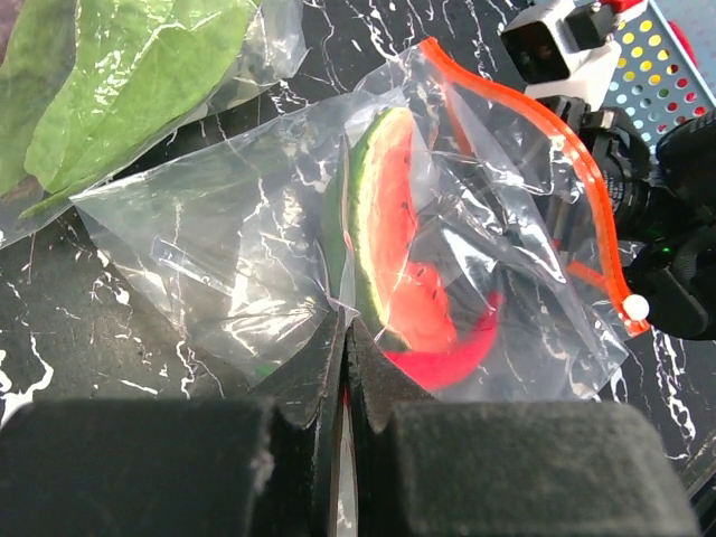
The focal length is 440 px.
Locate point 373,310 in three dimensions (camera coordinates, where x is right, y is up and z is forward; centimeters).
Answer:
(0.9, -1.6, 17.7)

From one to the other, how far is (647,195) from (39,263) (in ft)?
1.118

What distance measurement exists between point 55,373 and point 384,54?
295mm

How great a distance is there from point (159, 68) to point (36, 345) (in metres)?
0.133

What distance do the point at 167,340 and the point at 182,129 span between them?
0.119m

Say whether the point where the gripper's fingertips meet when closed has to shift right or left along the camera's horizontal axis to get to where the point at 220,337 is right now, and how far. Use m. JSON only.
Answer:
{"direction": "left", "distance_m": 0.066}

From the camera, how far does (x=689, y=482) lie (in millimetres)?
374

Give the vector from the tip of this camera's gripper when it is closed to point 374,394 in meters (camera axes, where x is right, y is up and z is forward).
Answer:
(0.006, -0.004, -0.067)

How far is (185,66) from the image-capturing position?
0.183 m

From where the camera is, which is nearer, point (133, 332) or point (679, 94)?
point (133, 332)

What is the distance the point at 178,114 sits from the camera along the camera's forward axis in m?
0.192

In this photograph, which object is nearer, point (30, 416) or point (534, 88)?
point (30, 416)

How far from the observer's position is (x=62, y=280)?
20.5cm

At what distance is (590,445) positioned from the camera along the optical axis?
0.103ft

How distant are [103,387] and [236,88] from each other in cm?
15.8

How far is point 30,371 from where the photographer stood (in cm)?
19.1

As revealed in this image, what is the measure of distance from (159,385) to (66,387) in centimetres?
3.9

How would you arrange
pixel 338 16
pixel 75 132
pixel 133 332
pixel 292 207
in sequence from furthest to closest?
pixel 338 16 > pixel 292 207 > pixel 133 332 > pixel 75 132

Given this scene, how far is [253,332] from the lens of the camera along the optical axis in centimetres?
23.4

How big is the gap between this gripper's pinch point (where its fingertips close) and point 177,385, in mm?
113

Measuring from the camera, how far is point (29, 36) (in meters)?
0.168

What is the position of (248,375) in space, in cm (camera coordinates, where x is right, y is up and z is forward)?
(-5.3, -5.5, 23.1)

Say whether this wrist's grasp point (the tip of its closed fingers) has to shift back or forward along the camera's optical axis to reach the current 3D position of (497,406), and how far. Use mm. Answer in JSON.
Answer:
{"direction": "back", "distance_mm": 116}

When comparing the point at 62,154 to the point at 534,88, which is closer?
the point at 62,154

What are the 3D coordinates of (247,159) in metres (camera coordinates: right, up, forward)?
(-0.061, 0.066, 0.260)

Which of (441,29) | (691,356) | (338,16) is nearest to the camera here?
(338,16)

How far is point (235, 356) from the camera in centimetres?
23.0
